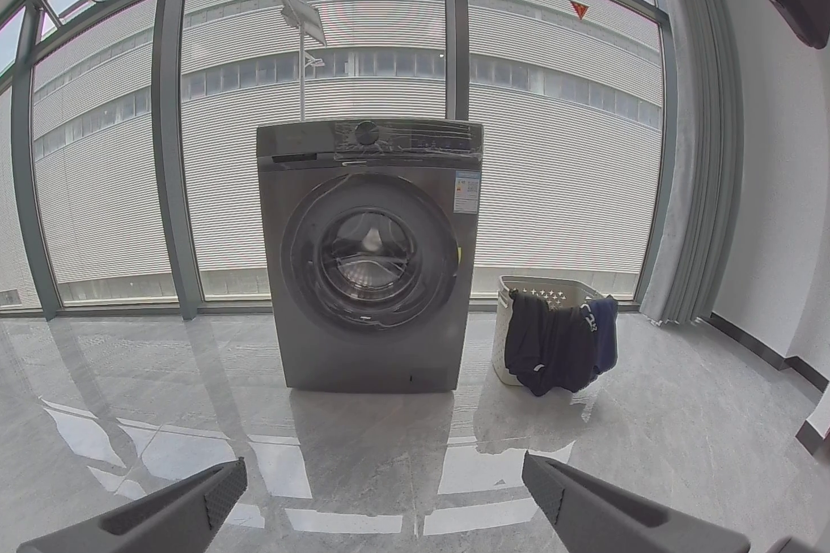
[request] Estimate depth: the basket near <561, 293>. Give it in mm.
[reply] 1079 mm
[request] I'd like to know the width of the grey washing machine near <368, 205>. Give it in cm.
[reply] 57.8 cm
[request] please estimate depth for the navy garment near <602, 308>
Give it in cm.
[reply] 82.3 cm
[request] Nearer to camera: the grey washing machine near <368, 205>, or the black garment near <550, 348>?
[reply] the grey washing machine
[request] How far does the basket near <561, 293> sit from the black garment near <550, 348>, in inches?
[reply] 13.3 in
